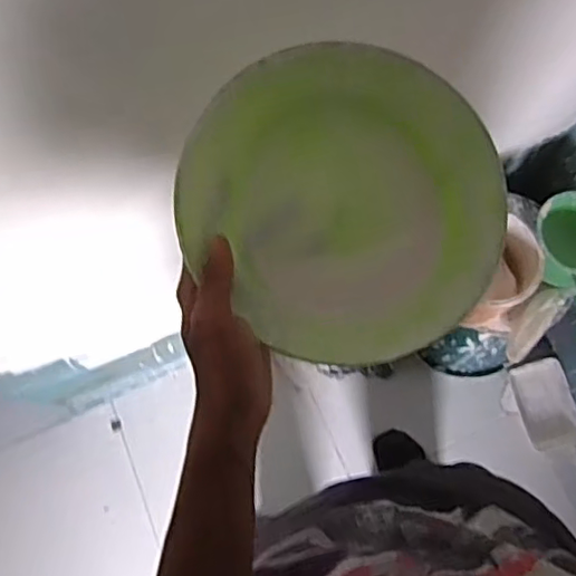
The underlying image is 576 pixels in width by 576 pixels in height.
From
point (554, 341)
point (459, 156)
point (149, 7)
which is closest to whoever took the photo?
point (459, 156)

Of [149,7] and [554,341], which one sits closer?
[149,7]

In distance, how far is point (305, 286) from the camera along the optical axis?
17.11 inches

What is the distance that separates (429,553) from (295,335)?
0.517 ft

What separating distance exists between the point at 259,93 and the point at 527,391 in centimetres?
121.7

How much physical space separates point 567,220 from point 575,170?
0.425 feet

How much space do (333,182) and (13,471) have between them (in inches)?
50.17

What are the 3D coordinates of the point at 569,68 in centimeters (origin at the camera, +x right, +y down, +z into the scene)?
(44.5, -34.7, 94.2)

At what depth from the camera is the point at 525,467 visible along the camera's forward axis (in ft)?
4.591

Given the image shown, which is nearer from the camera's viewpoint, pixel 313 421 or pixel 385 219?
pixel 385 219

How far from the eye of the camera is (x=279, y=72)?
1.408 feet

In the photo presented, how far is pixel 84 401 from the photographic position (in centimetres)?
146.5

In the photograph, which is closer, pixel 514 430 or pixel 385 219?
pixel 385 219

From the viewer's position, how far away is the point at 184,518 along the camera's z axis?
16.11 inches

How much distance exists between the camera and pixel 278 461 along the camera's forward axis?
1444 mm

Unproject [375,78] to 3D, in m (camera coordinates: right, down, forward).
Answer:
(0.063, -0.150, 0.434)

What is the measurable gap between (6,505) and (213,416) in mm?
1249

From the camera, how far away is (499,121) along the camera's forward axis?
1.045m

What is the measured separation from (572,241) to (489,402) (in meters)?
0.473

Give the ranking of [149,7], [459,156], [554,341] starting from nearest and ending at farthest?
[459,156] → [149,7] → [554,341]

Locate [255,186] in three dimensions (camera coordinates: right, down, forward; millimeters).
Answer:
(-22, -72, 438)

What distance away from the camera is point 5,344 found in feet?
3.042

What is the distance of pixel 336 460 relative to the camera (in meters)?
1.423
